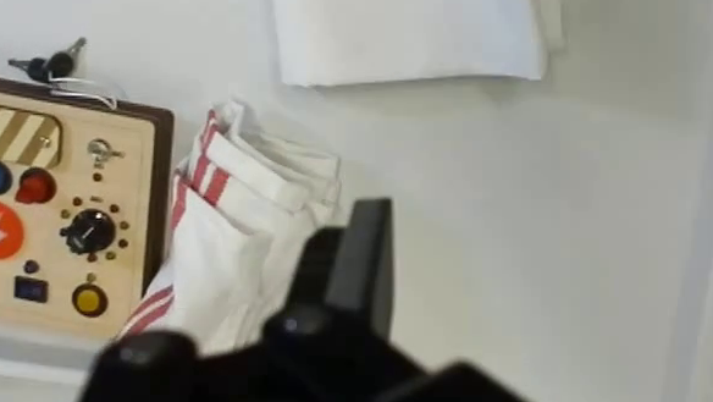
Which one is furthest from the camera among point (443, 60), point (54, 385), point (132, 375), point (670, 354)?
point (54, 385)

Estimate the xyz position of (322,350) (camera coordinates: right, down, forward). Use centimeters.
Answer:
(-0.4, 1.8, 11.2)

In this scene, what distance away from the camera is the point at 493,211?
21.72 inches

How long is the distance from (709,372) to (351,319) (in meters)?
0.501

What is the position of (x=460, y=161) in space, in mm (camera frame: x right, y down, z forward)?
(64, -24, 545)

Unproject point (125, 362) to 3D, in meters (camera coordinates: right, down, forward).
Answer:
(-0.026, 0.018, 0.108)

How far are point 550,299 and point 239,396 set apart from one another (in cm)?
47.1

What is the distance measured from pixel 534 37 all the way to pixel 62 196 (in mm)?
301

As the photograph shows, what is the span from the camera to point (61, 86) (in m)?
0.576

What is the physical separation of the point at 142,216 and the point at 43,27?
13.1 centimetres

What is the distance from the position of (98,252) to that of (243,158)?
11.1cm

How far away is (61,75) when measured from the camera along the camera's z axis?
573 mm

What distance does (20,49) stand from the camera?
0.576m

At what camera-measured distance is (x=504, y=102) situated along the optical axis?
1.731 feet

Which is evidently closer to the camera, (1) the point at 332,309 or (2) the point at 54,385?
(1) the point at 332,309

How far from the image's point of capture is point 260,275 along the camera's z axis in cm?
59.5

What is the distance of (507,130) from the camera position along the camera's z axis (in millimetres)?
533

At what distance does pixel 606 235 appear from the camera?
1.778 ft

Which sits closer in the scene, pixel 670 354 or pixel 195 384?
pixel 195 384

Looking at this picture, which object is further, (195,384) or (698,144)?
(698,144)

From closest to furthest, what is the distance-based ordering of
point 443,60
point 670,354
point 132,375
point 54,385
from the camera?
point 132,375 → point 443,60 → point 670,354 → point 54,385

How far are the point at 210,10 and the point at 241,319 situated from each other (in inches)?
7.63

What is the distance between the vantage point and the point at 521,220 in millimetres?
550
